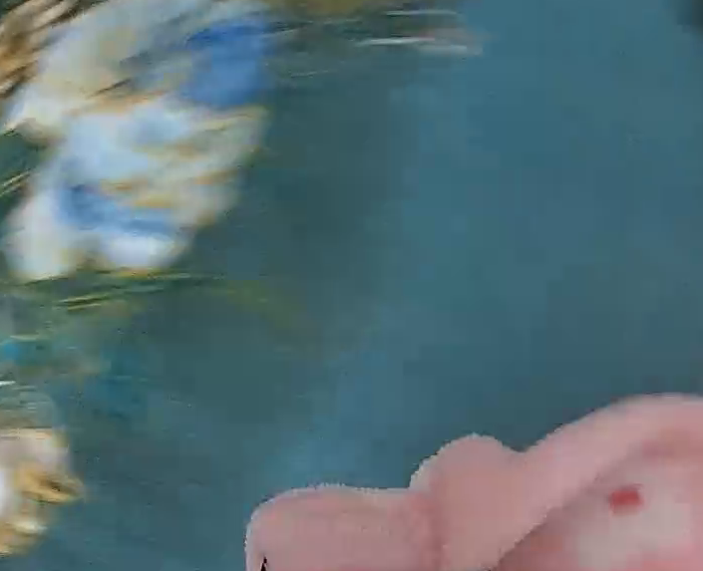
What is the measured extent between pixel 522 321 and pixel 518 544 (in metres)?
0.093

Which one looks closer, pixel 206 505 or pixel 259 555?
pixel 259 555

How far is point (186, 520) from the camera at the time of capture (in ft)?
0.680

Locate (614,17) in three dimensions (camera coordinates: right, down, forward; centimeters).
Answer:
(10.3, -11.3, 21.6)

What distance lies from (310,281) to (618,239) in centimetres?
10.8

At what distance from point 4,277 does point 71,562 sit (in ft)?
0.463

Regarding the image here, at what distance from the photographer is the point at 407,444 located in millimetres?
193

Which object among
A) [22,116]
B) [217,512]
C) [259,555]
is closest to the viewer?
[259,555]

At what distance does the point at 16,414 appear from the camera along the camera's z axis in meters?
0.246

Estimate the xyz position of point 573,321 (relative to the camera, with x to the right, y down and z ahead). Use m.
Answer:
(0.072, 0.010, 0.190)

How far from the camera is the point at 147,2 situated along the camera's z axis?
29.2 centimetres

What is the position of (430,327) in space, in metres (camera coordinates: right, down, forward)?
(0.026, 0.014, 0.203)

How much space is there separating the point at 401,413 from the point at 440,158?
9.2cm

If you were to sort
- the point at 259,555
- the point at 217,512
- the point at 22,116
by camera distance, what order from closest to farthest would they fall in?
the point at 259,555
the point at 217,512
the point at 22,116

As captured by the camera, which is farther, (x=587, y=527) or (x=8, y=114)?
(x=8, y=114)

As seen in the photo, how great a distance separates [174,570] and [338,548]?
5.15 inches

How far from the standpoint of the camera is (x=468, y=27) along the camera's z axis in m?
0.233

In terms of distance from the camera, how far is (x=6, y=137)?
0.297 m

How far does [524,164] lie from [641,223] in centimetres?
4.6

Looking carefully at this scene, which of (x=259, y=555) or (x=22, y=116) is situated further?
(x=22, y=116)

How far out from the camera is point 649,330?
0.596ft

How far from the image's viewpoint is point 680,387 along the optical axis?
0.570ft

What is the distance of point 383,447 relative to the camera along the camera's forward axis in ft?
0.640
